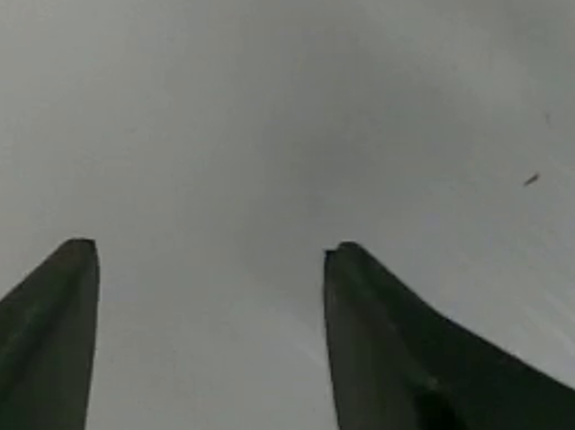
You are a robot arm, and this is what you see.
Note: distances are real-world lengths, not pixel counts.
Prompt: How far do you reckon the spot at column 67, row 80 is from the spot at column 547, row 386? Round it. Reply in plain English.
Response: roughly 25 cm

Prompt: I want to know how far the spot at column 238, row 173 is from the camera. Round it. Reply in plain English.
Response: I'd say 29 cm.

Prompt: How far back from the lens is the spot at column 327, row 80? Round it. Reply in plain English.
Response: The camera is 28 cm from the spot at column 327, row 80.

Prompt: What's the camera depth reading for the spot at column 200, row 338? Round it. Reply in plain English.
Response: 31 cm, roughly.

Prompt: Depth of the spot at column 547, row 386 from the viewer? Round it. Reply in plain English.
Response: About 9 cm.

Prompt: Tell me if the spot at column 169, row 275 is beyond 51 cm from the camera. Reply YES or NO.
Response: NO.

